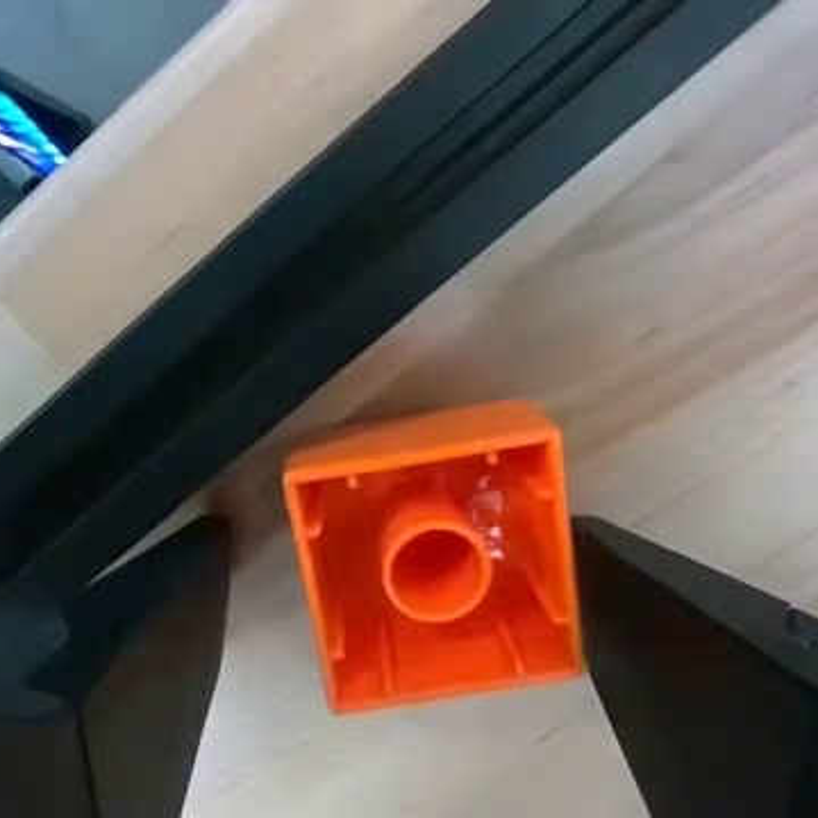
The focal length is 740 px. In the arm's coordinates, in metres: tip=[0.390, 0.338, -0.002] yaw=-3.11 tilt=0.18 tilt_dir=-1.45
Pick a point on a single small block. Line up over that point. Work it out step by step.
Single small block: at (435, 585)
Spot straight below the gripper: (401, 544)
Offset right in the picture ≈ 0.003 m
Offset up in the picture ≈ 0.001 m
Picture right, in the arm's axes = (cos(yaw), sin(yaw)) = (cos(-3.11), sin(-3.11)) = (-1.000, -0.032)
Picture up, in the arm's axes = (-sin(yaw), cos(yaw)) = (0.032, -1.000)
Move = offset right · picture right + offset up · picture up = 0.003 · (-1.000, -0.032) + 0.001 · (0.032, -1.000) = (-0.003, -0.001) m
Goal = tip + move = (0.390, 0.338) + (-0.003, -0.001) = (0.387, 0.337) m
Distance to move = √((-0.003)² + (-0.001)²) = 0.003 m
Already lined up (within 0.02 m)? 0.003 < 0.02, so yes
